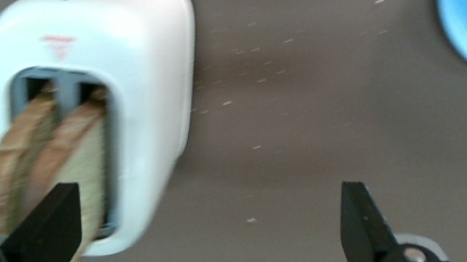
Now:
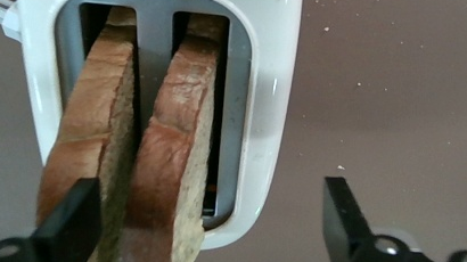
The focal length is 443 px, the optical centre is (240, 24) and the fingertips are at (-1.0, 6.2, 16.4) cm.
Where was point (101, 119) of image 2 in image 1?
[22, 140]
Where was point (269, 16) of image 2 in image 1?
[130, 84]
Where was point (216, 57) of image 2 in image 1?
[102, 111]
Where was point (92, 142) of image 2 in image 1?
[12, 153]
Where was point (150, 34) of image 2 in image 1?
[63, 96]
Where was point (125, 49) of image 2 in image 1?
[47, 104]
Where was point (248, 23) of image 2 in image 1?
[119, 88]
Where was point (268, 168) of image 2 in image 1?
[144, 189]
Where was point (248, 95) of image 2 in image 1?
[124, 135]
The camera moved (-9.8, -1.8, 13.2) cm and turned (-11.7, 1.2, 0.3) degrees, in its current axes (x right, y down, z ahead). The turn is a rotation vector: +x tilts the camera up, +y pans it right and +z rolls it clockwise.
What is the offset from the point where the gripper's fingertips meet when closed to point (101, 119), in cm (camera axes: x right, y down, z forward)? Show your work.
In image 1: (22, 140)
Lens distortion: small
With the camera's turn undone = (22, 140) rotated by (11.7, -1.2, -0.3) degrees = (18, 49)
Shift in x = 18 - 101 = -83 px
Pixels from centre = 18 - 240 = -222 px
Depth = (focal length × move right - pixels from centre × move ahead) / shift = (443 × (-9.8) - (-222) × 13.2) / (-83) = (-4341.4 - (-2930.4)) / (-83) = -1411 / (-83) = 17.0 cm
Right of the camera = (x - centre x) × depth / focal length = (101 - 240) × 17.0 / 443 = -5.3 cm
Down from the camera = (y - centre y) × depth / focal length = (119 - 24) × 17.0 / 443 = 3.6 cm
Offset = (right, down, depth) - fingertips = (-5.3, 3.6, 17.0) - (-1.0, 6.2, 16.4) = (-4.3, -2.6, 0.6) cm
Between the fingers? no
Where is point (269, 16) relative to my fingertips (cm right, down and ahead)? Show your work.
In image 1: (130, 84)
Lens distortion: small
With the camera's turn undone = (130, 84) rotated by (11.7, -1.2, -0.3) degrees = (121, -6)
Shift in x = 121 - 269 = -148 px
Pixels from centre = 121 - 240 = -119 px
Depth = (focal length × move right - pixels from centre × move ahead) / shift = (443 × (-9.8) - (-119) × 13.2) / (-148) = (-4341.4 - (-1570.8)) / (-148) = -2770.6 / (-148) = 18.7 cm
Right of the camera = (x - centre x) × depth / focal length = (269 - 240) × 18.7 / 443 = 1.2 cm
Down from the camera = (y - centre y) × depth / focal length = (16 - 24) × 18.7 / 443 = -0.3 cm
Offset = (right, down, depth) - fingertips = (1.2, -0.3, 18.7) - (-1.0, 6.2, 16.4) = (2.2, -6.5, 2.3) cm
Between the fingers? no
